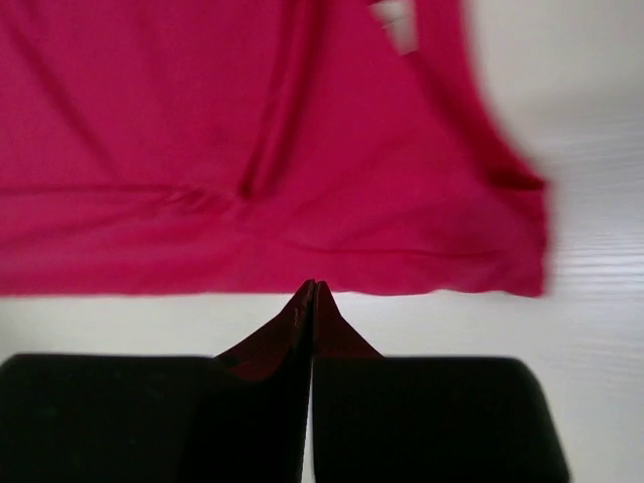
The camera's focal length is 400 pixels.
what depth is the shirt at pixel [253, 132] at
In cm, please.

It's about 22.8 centimeters away.

what depth is point [601, 136] at
In cm, please.

It's about 17.8 centimeters away.

what depth is point [488, 135] at
In cm, please.

It's about 19.3 centimeters away.

what depth is point [484, 430] at
In cm, please.

It's about 3.0 centimeters away.

what depth is point [488, 260] at
In cm, please.

It's about 21.5 centimeters away.

